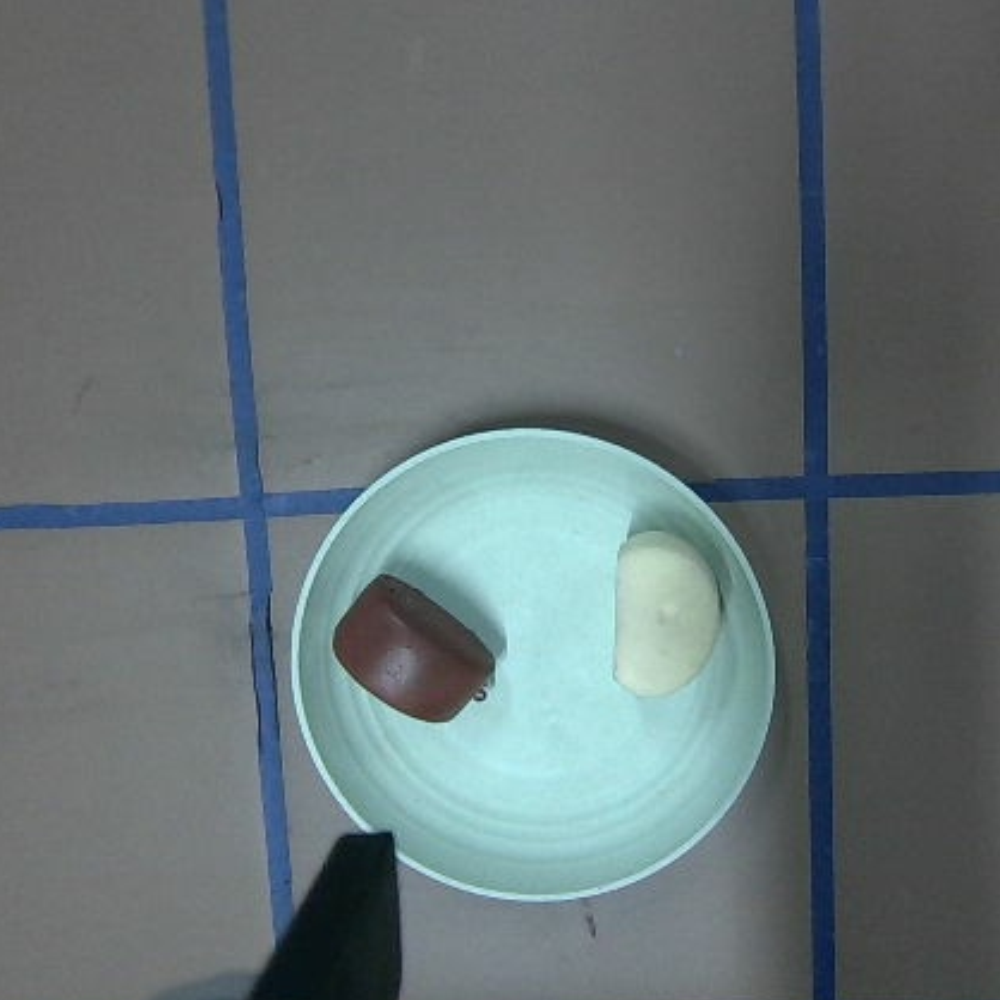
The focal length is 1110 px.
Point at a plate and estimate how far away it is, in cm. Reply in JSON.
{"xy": [565, 788], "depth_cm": 48.2}
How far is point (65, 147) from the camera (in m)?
0.46
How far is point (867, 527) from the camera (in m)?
0.47
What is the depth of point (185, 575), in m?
0.48
